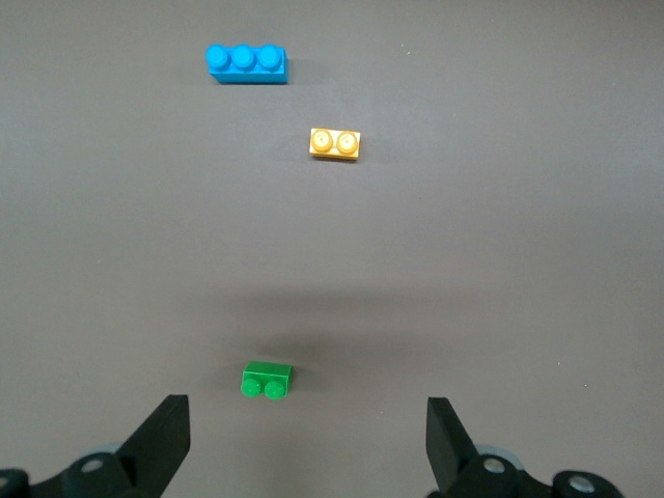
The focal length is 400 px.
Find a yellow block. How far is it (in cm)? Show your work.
Position in the image: (335, 142)
Edge pixels: (309, 142), (359, 146)
Apparent size = √((359 - 309)² + (146 - 142)²) = 50 px
Real size ≈ 6.3 cm
Depth = focal length × real size / apparent size = 400 × 6.3 / 50 = 50.4 cm
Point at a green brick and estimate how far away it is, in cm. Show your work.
Position in the image: (268, 380)
Edge pixels: (242, 378), (290, 383)
Apparent size = √((290 - 242)² + (383 - 378)²) = 48 px
Real size ≈ 6.4 cm
Depth = focal length × real size / apparent size = 400 × 6.4 / 48 = 53.3 cm
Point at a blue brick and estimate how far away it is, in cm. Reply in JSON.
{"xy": [247, 62], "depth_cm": 47.8}
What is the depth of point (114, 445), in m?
0.598
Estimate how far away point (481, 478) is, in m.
0.099
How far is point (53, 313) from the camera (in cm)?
57.5
